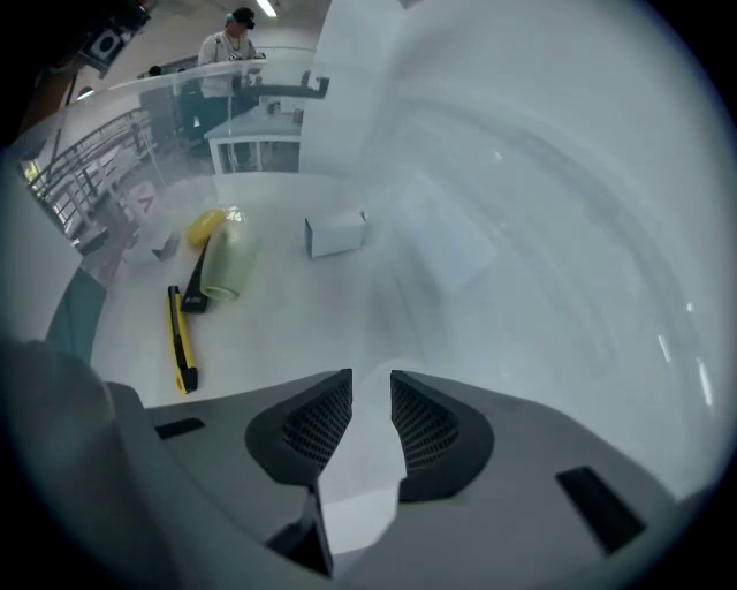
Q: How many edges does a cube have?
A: Twelve edges
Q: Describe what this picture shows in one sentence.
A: A fisheye view past a gripper's two dark jaws shows a white surface with a yellow and black cutter, a pale greenish cup-like object, a yellow item and a small white box, with a person standing in the background.
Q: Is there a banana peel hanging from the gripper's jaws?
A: No, nothing is hanging from the gripper's jaws.
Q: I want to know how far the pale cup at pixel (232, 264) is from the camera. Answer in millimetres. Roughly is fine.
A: 222 millimeters
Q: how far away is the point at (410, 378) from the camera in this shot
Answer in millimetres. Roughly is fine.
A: 84 millimeters
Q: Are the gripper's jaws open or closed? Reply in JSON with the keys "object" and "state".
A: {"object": "gripper jaws", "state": "open"}
